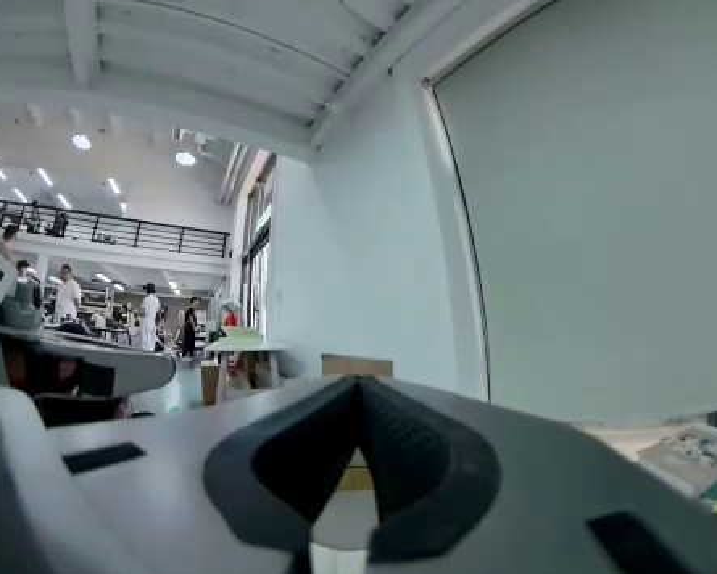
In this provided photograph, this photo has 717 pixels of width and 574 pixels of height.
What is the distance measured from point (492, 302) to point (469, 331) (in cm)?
15.8

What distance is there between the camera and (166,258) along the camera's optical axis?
16.953 feet

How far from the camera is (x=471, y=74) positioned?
3.128 feet

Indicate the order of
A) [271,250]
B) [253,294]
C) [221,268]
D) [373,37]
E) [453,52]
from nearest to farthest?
[453,52], [373,37], [271,250], [253,294], [221,268]

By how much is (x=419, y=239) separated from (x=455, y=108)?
80.0 cm

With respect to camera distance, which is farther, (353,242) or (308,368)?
(308,368)

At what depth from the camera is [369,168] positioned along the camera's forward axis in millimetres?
1314

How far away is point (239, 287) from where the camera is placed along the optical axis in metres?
5.408

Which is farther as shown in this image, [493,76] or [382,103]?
[382,103]

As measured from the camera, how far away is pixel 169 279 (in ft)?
17.942

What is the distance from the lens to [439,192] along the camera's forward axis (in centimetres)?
96.3

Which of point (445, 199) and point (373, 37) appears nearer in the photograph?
point (445, 199)

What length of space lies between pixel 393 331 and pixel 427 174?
2.362ft

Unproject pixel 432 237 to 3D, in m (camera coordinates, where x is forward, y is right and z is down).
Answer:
(0.952, 0.303, -0.197)

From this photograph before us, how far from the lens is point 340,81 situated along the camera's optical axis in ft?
4.769

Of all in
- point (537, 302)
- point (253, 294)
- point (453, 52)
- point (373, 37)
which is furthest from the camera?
point (253, 294)

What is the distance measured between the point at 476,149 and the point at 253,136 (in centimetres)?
166.9

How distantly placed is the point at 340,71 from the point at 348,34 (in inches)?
11.45

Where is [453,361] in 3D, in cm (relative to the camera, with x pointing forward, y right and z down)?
(84.0, 34.0, 27.4)

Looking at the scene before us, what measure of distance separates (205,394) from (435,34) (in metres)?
3.470

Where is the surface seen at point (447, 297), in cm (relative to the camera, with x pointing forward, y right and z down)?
(88.1, 32.9, 4.3)

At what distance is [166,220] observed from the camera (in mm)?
4976

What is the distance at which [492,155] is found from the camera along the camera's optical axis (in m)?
0.921
